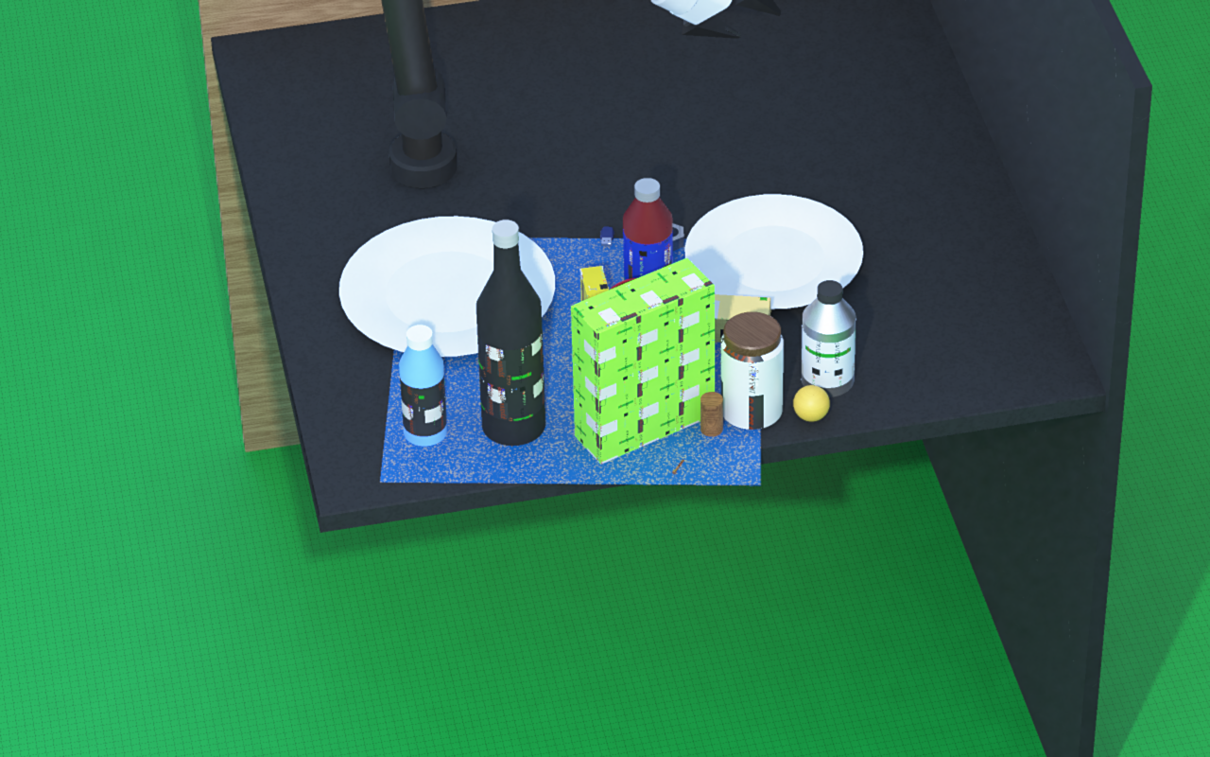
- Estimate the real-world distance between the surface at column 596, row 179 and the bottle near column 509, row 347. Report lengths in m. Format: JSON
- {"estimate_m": 0.53}
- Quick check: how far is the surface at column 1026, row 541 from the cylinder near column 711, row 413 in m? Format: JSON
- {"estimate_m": 0.74}
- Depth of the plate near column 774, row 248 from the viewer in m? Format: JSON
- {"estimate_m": 5.13}
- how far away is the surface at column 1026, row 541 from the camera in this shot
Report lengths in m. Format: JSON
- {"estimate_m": 5.44}
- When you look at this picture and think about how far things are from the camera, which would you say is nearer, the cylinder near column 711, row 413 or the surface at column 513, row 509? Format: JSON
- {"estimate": "cylinder near column 711, row 413"}
